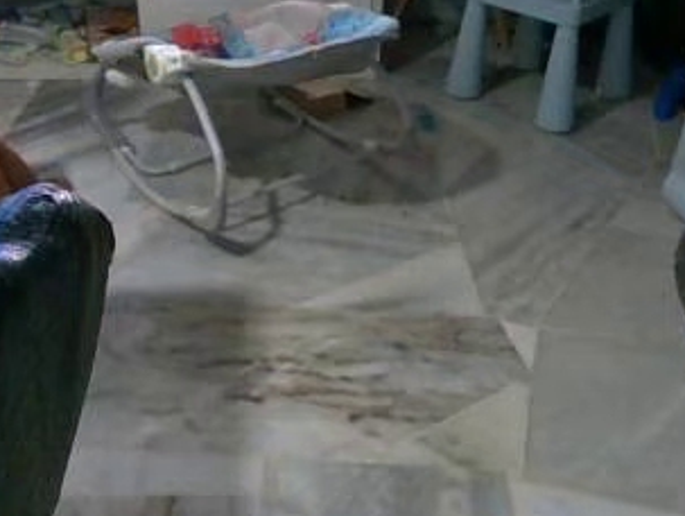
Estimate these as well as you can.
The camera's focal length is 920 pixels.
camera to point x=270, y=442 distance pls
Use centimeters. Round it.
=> Depth: 123 cm.
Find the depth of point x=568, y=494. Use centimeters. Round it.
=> That's 118 cm.
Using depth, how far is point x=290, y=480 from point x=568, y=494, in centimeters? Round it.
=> Just about 34 cm.
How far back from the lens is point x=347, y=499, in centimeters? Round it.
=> About 116 cm.
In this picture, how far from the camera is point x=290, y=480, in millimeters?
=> Depth: 1175 mm.
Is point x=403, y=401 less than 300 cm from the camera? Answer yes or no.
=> Yes
